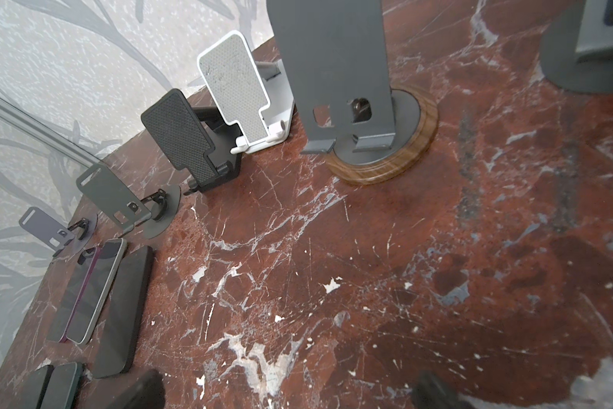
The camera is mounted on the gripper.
| the grey phone stand at (103, 188) depth (mm) | 325 |
| side offset the grey phone stand at (103, 188) (mm; use signs: + is right) | -223 |
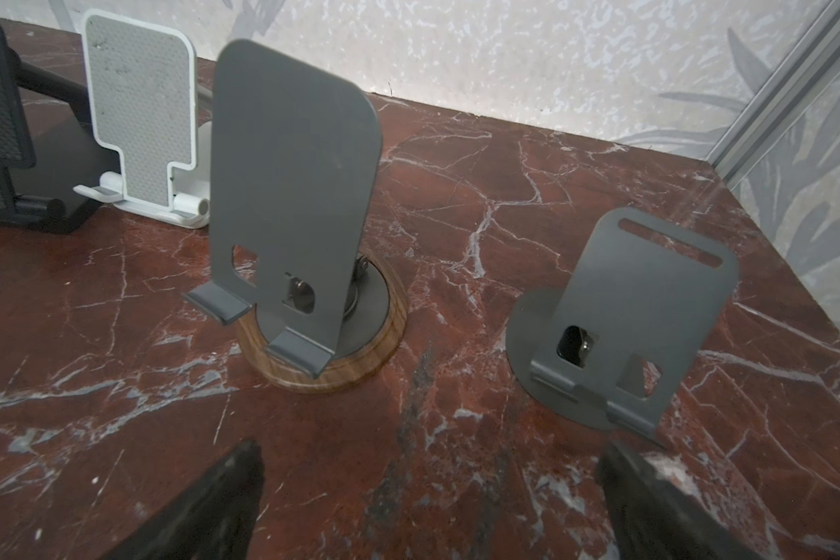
| the grey phone stand at (634, 312) depth (mm) | 149 |
| side offset the grey phone stand at (634, 312) (mm; positive means right) | 93 |
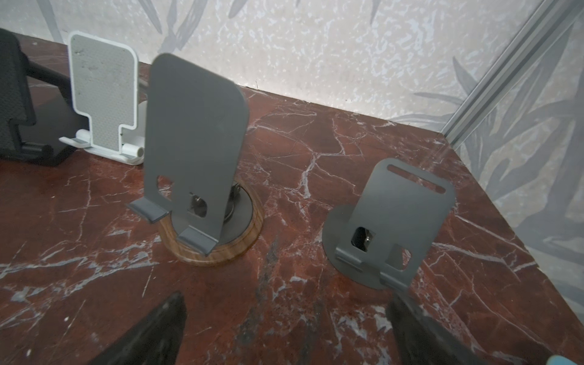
| the grey phone stand at (384, 231) depth (mm) | 157 |
| side offset the grey phone stand at (384, 231) (mm; positive means right) | 78 |
